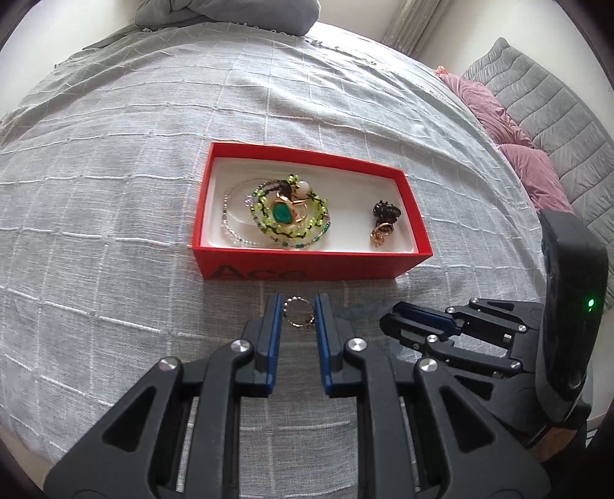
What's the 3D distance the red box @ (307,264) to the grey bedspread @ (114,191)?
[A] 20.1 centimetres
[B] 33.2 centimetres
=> [A]
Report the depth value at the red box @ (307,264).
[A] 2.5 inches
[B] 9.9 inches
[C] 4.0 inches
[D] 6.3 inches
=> [D]
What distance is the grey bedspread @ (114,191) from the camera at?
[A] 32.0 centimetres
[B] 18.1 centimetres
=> [B]
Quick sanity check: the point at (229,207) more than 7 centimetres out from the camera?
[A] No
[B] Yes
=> [B]
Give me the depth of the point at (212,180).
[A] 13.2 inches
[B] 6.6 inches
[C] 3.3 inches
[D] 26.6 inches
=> [B]
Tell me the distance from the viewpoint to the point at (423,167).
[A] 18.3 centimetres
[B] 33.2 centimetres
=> [B]
